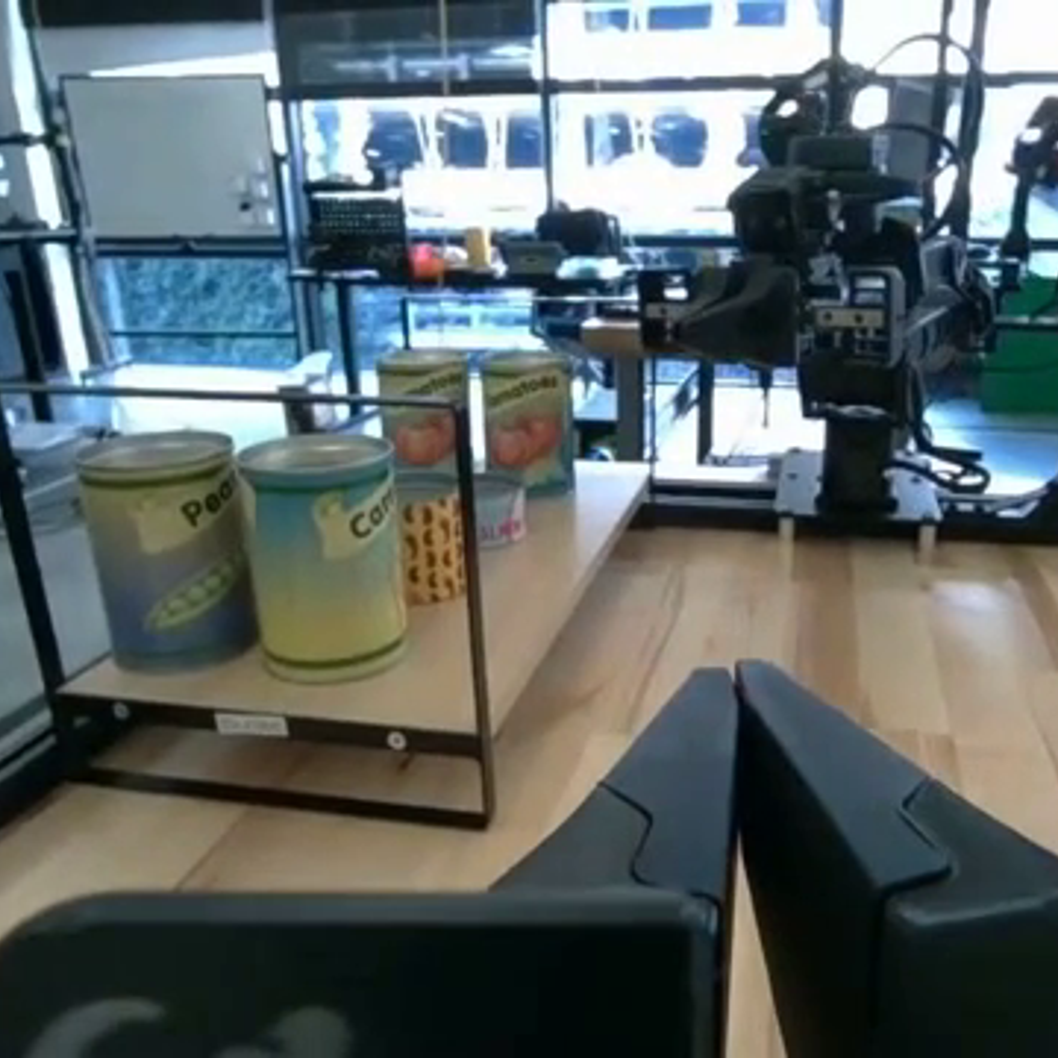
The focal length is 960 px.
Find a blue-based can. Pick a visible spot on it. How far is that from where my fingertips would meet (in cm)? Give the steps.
Where the fingertips would meet: at (730, 704), depth ≈ 11.0 cm
Blue-based can: at (321, 480), depth ≈ 40.0 cm
Forward = object depth − fingertip depth = 40.0 − 11.0 = 29.0 cm
Right of the fingertips ≈ -14.4 cm
Down from the fingertips ≈ -4.3 cm
Total distance = √(forward² + right² + down²) = √(29.0² + (-14.4)² + (-4.3)²) = 32.7 cm
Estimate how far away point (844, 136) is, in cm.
61.0
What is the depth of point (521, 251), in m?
3.86
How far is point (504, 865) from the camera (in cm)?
38.2
